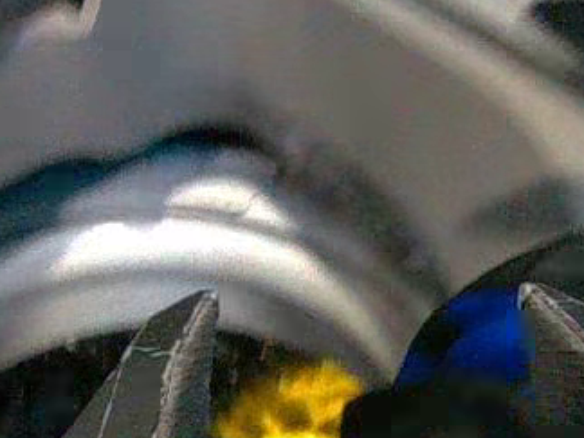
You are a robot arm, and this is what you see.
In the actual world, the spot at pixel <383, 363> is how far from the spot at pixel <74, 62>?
21.0 cm
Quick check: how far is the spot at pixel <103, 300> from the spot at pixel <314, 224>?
14.9 cm
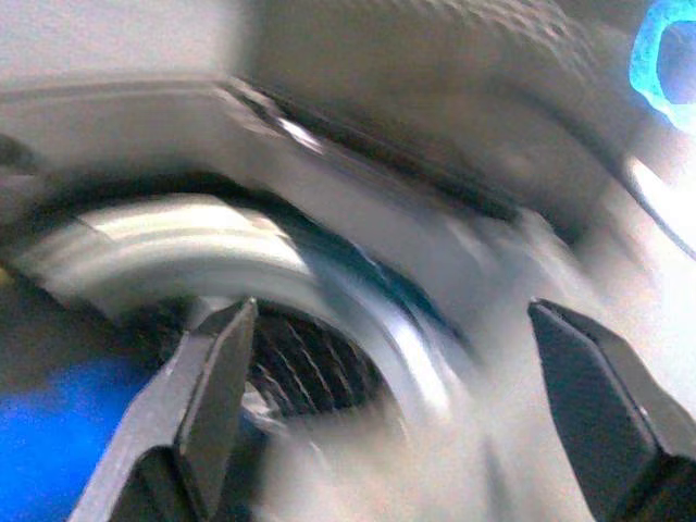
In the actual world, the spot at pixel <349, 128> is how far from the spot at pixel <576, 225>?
23.2 cm
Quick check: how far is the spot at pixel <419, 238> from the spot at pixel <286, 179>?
17.9 cm
